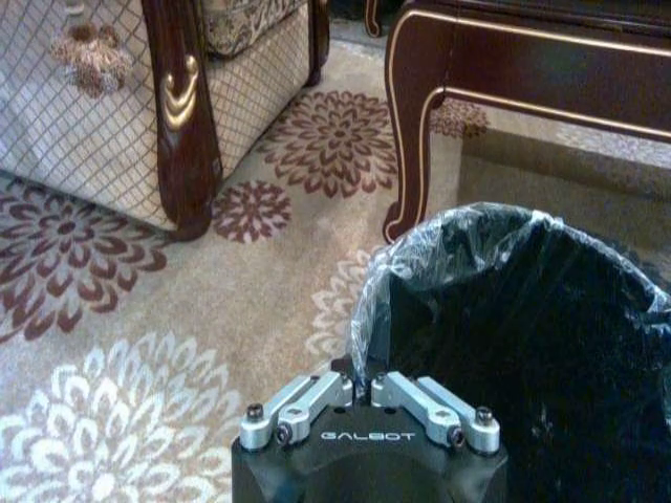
How far does point x=151, y=462 lie from the point of view of this shot?
Answer: ~21in.
Compute the norm of the vector from point x=178, y=376 to point x=528, y=155.
Answer: ~46in.
Are the camera and point x=528, y=155 separated by more than 100in?
Answer: No.
What distance is point x=266, y=383 from the camera at?
Answer: ~25in.
Point x=371, y=358 or point x=52, y=133, farther from camera?
Answer: Point x=52, y=133.
Would point x=589, y=272 be farther from the viewpoint than point x=178, y=376?
Answer: No.
need distance point x=52, y=133 to point x=371, y=358
Answer: ~35in.
